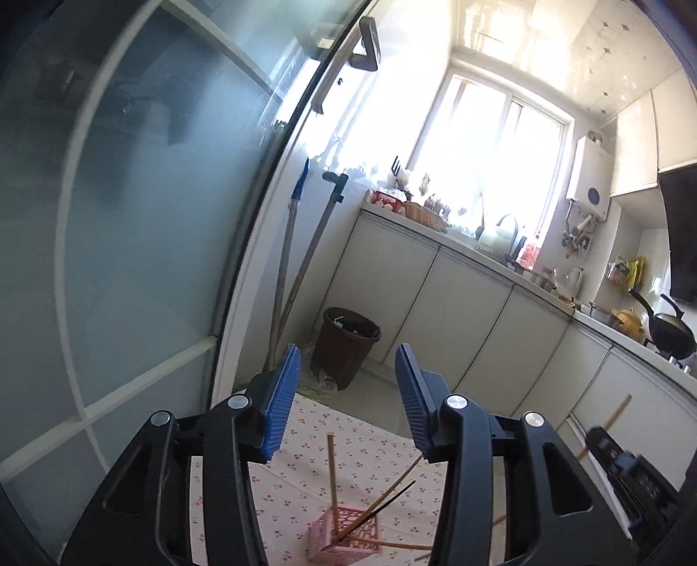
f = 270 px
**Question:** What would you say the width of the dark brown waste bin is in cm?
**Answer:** 21.3 cm

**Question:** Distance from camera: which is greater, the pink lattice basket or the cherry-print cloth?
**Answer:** The cherry-print cloth

